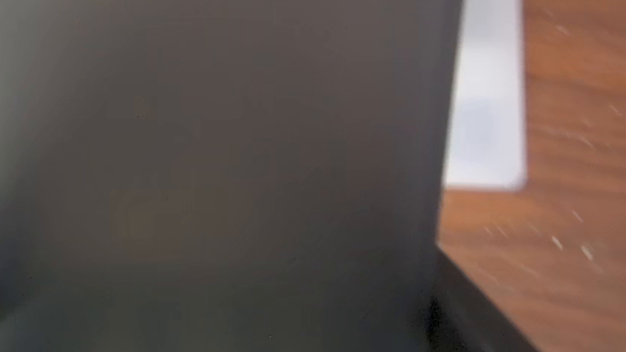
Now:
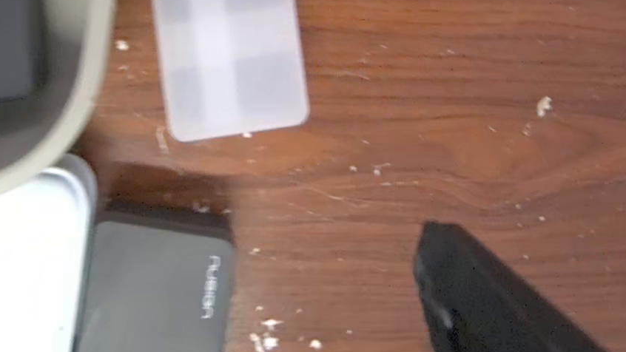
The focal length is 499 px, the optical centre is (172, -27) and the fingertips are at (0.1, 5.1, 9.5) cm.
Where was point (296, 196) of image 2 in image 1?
[482, 259]
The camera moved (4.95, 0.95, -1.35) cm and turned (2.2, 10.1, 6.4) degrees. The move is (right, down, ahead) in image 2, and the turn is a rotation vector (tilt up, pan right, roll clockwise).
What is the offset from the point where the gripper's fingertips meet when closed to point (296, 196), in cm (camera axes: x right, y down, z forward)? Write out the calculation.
In image 1: (482, 259)
Lens distortion: small
Corrected for the turn = (482, 259) rotated by (-2.2, -10.1, -6.4) degrees = (404, 228)
Parallax in x = 404 - 296 = 108 px
Pixels from centre = 404 - 172 = 232 px
Depth = (focal length · move right - pixels from centre · move ahead) / parallax = (499 · 4.95 - 232 · (-1.35)) / 108 = (2470.05 - (-313.2)) / 108 = 2783.25 / 108 = 25.8 cm
Right of the camera ≈ 6.3 cm
Down from the camera ≈ 10.7 cm
From the fingertips = (right, down, depth) - fingertips = (6.3, 10.7, 25.8) - (0.1, 5.1, 9.5) = (6.2, 5.6, 16.3) cm
Between the fingers? no
